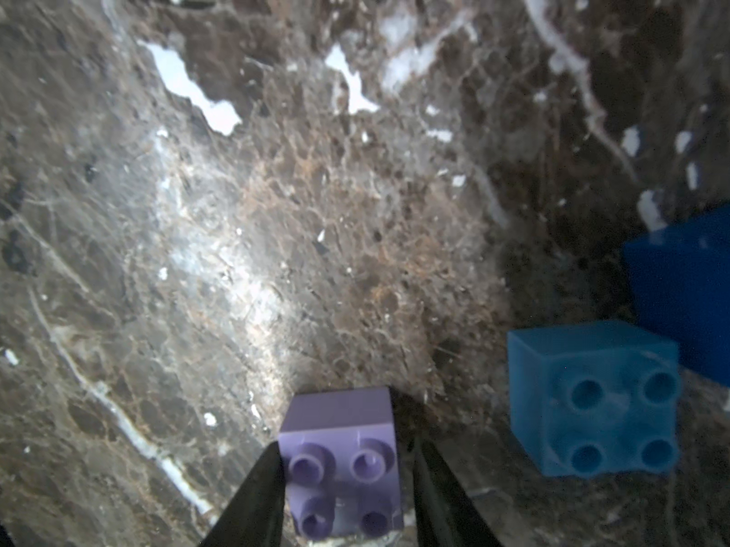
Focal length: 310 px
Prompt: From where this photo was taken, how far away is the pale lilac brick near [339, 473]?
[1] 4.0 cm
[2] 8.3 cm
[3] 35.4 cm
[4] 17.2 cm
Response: 2

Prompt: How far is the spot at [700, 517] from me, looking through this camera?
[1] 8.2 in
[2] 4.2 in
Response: 2

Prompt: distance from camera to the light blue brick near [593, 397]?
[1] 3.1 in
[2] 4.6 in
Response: 1

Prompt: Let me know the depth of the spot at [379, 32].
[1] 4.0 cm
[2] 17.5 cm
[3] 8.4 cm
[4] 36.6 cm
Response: 3

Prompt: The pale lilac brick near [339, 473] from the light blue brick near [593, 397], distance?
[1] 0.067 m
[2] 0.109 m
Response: 1

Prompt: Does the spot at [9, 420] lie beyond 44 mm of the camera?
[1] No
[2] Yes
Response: 2

